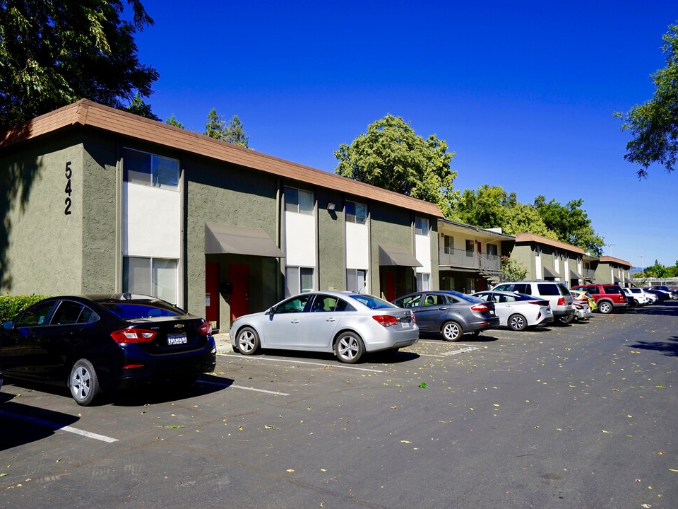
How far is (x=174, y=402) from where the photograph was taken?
761cm

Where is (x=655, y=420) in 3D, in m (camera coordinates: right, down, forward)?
(3.90, 2.04, 6.61)

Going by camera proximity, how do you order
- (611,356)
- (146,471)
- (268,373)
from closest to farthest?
(146,471)
(268,373)
(611,356)

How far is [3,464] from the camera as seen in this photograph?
4.94 m

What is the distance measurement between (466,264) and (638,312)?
11094 millimetres

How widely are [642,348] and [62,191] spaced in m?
15.7

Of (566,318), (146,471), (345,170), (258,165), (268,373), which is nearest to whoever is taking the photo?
(146,471)

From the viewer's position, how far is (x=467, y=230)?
121ft

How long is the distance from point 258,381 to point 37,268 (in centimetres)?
828

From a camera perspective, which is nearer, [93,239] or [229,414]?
[229,414]

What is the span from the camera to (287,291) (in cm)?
1901

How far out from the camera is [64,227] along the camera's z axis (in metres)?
13.2

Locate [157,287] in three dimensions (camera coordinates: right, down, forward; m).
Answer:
(-4.94, 0.89, 14.44)

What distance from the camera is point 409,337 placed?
1143 cm

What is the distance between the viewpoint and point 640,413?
22.8ft

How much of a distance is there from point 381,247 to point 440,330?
29.2 feet

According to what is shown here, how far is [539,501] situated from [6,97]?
85.3 feet

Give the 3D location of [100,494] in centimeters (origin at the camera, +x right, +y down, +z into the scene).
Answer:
(-190, 191, 422)

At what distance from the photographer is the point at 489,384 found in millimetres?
8996

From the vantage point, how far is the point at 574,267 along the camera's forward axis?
6587cm

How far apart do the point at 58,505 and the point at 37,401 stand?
13.9ft

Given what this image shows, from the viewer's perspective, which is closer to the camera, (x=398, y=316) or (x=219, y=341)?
(x=398, y=316)

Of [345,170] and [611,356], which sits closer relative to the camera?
[611,356]
